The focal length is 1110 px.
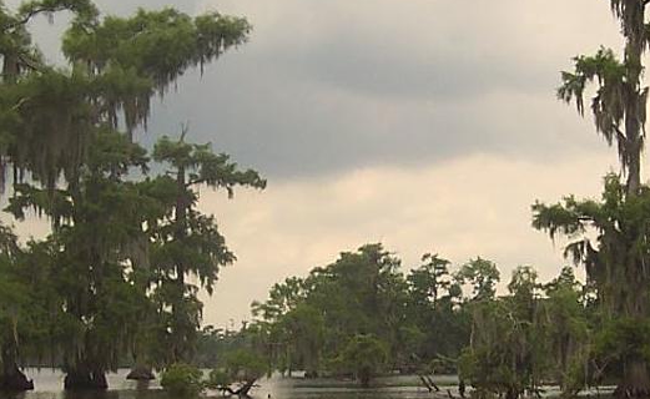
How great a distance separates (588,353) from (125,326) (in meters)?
25.1

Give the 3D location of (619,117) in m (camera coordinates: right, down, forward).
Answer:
(15.71, -4.36, 58.64)

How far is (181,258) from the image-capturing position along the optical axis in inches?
3071

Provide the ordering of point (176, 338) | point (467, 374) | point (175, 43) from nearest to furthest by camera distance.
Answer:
point (467, 374)
point (175, 43)
point (176, 338)

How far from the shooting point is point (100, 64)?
5748cm

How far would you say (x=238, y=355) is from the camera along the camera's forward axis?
6237 cm

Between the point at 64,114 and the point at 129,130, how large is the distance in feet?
35.4

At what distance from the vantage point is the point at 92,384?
65184mm

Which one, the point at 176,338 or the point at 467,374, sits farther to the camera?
the point at 176,338

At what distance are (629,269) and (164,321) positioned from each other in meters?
28.5

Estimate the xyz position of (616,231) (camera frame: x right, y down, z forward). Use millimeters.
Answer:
(15225, 1656, 57132)

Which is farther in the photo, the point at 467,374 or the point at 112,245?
the point at 112,245

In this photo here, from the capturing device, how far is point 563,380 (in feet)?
171

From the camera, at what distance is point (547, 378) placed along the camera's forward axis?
55148 millimetres

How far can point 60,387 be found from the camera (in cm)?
7512

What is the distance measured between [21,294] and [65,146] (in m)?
6.48

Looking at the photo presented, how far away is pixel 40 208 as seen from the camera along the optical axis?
60.1 meters

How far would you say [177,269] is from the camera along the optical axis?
3087 inches

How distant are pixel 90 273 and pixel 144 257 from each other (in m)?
7.29

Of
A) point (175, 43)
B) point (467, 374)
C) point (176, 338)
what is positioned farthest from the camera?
point (176, 338)

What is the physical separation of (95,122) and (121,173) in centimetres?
2171

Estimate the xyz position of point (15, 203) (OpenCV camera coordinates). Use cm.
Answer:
(-1672, 26, 6059)
